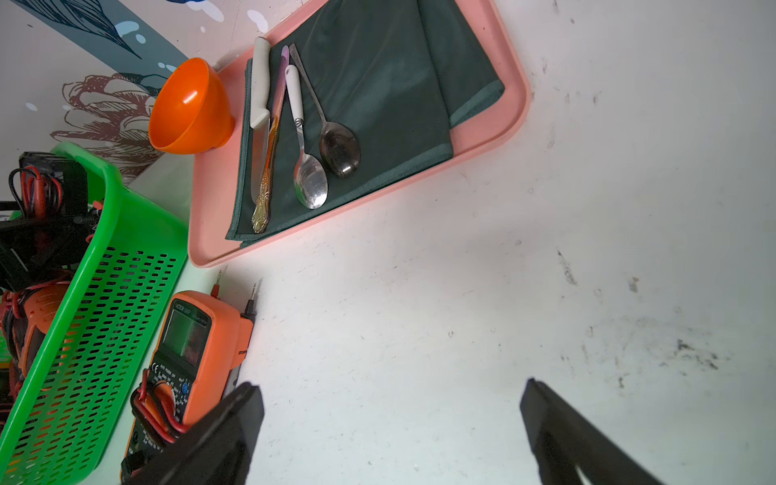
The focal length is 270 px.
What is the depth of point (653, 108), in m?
0.17
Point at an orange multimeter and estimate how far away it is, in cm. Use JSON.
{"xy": [206, 330], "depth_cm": 23.5}
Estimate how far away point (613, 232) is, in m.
0.17
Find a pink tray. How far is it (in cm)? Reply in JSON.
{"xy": [478, 135], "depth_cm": 21.3}
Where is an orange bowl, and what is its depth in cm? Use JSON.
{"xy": [187, 102], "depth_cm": 34.7}
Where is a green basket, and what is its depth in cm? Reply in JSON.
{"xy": [85, 369], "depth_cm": 27.6}
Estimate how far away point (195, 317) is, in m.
0.24
